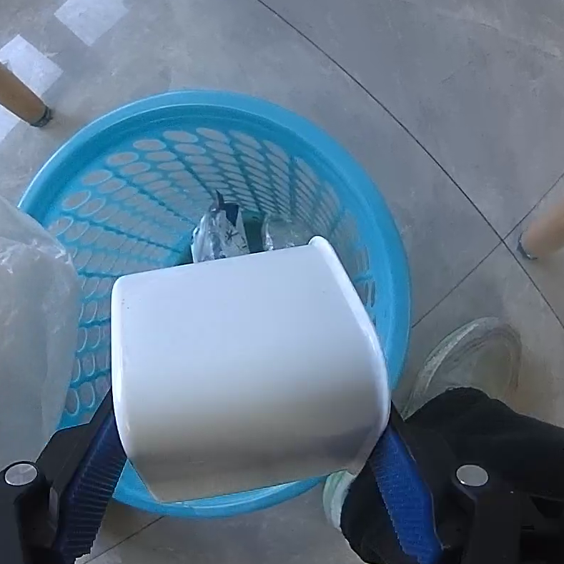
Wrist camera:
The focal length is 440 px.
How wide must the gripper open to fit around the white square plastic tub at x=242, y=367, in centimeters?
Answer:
Probably around 5.8 cm.
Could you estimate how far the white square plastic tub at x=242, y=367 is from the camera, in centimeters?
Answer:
Roughly 9.0 cm.
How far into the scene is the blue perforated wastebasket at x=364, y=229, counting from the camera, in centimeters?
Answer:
It's about 24.3 cm away.
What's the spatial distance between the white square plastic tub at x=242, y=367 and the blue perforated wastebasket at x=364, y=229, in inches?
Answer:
Just about 6.8 in.
